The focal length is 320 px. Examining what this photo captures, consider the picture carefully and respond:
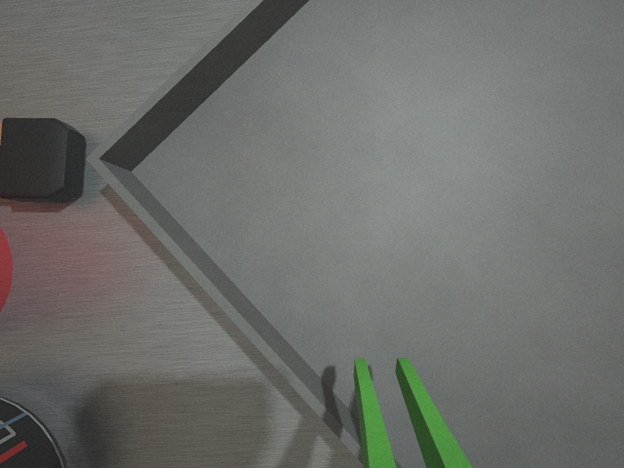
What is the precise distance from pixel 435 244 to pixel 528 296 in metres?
0.041

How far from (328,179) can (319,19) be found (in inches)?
2.71

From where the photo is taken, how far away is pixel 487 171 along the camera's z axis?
5.14 inches

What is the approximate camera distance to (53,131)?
131mm

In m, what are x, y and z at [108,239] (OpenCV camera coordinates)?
(-0.089, 0.002, 0.141)

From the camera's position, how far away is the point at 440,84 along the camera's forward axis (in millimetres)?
133

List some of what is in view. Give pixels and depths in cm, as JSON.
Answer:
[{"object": "plug", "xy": [40, 160], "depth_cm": 13.1}]

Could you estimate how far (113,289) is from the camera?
140 millimetres

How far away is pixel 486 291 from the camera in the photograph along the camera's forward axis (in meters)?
0.128

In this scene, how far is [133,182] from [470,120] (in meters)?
0.139

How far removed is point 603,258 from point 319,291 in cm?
11.2

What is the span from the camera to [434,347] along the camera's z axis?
128 millimetres

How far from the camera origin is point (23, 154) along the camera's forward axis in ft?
0.431

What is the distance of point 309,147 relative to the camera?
0.443 feet

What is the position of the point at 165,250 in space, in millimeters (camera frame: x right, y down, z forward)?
(-63, 7, 139)
